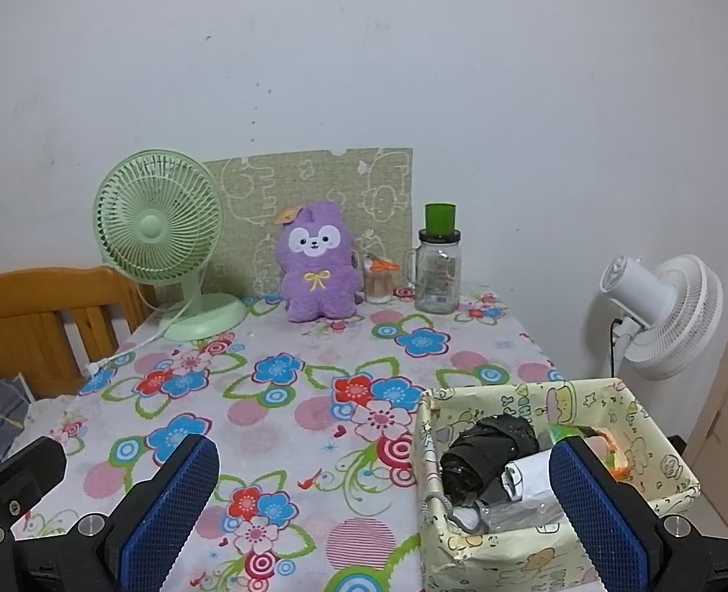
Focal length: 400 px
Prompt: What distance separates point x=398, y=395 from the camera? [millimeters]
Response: 485 mm.

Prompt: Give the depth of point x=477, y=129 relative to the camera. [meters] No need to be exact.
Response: 0.72 m.

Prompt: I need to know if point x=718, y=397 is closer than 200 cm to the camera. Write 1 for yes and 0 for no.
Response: 1

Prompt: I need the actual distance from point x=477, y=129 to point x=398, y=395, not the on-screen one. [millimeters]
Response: 539 mm.

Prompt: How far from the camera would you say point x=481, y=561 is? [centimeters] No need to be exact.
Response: 18 cm.

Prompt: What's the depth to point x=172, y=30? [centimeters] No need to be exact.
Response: 61 cm.

